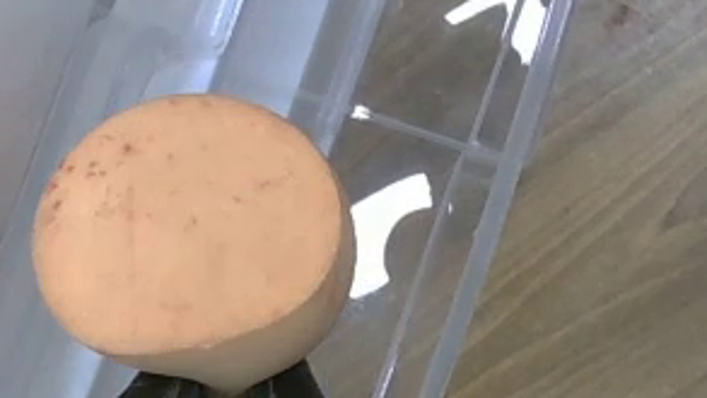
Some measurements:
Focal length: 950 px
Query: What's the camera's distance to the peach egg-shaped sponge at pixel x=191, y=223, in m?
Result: Its depth is about 0.109 meters.
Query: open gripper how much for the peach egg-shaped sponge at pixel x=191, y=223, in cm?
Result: It measures about 3.8 centimeters.
